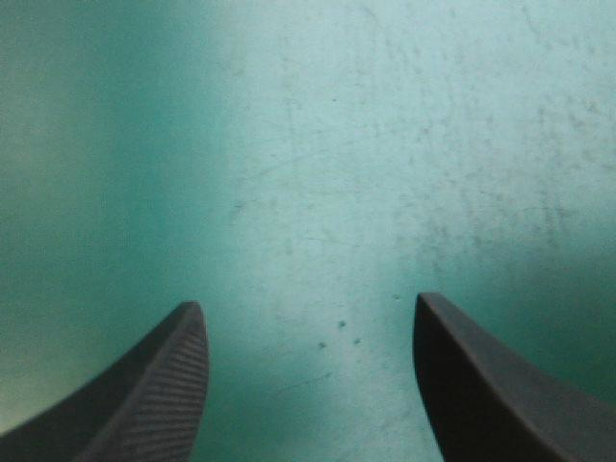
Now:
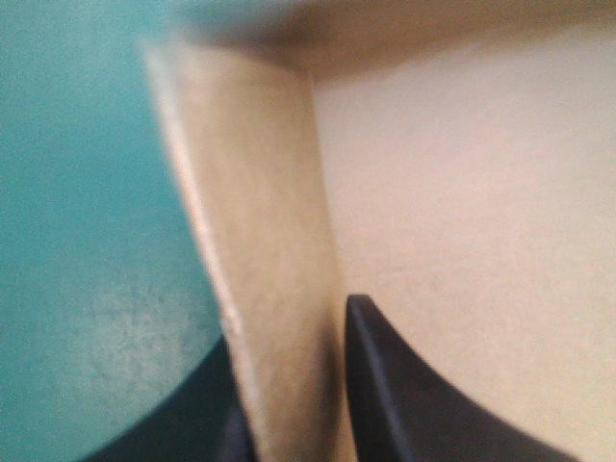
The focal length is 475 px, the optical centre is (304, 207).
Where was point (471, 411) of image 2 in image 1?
on the gripper
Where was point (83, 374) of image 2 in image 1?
[323, 253]
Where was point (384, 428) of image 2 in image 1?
on the gripper
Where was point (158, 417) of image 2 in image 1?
on the gripper
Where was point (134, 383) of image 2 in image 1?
[364, 260]
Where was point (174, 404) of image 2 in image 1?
on the gripper
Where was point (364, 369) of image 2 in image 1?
on the gripper
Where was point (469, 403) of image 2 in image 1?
on the gripper
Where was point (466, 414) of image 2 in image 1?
on the gripper
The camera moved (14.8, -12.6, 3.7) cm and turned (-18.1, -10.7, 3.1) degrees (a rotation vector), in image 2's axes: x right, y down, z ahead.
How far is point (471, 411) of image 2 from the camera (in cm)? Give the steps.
Match in image 1: it moves with the camera, so can't triangulate
Depth by eye ≈ 6.9 cm
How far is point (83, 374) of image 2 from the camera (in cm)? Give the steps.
Match in image 1: (323, 253)
Lens distortion: small
Corrected for the turn = (323, 253) rotated by (18.1, 10.7, -3.1) degrees = (414, 96)
Parallax in x = 414 - 83 = 331 px
Pixels from centre = 414 - 304 = 110 px
Depth = (focal length × move right - pixels from centre × move ahead) / parallax = (475 × 14.8 - 110 × 3.7) / 331 = (7030 - 407) / 331 = 6623 / 331 = 20.0 cm
